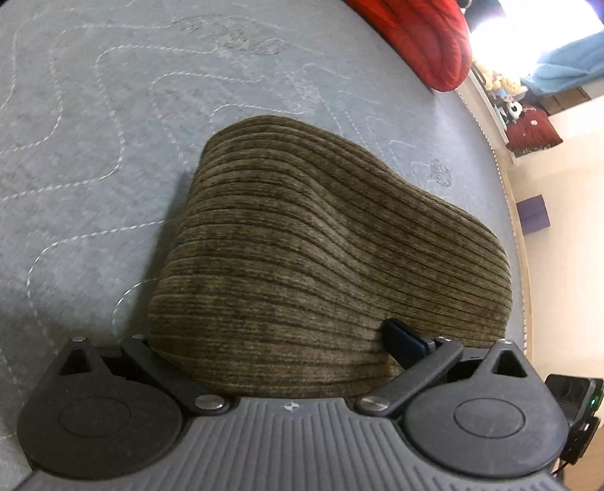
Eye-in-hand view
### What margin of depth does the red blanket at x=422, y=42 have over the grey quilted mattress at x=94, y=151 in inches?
The depth offset of the red blanket at x=422, y=42 relative to the grey quilted mattress at x=94, y=151 is 17.0 inches.

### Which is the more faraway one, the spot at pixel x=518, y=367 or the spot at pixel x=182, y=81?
When the spot at pixel x=518, y=367 and the spot at pixel x=182, y=81 are compared by camera distance, the farther is the spot at pixel x=182, y=81.

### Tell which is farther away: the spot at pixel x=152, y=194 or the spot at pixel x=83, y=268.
In this photo, of the spot at pixel x=152, y=194 and the spot at pixel x=83, y=268, the more distant one is the spot at pixel x=152, y=194.

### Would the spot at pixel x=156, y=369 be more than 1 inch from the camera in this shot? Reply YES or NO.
YES

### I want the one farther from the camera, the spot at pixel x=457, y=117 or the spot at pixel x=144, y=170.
Of the two, the spot at pixel x=457, y=117 and the spot at pixel x=144, y=170, the farther is the spot at pixel x=457, y=117.

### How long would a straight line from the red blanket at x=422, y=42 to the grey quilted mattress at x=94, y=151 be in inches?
The 3D distance between the red blanket at x=422, y=42 and the grey quilted mattress at x=94, y=151 comes to 32.5 inches.

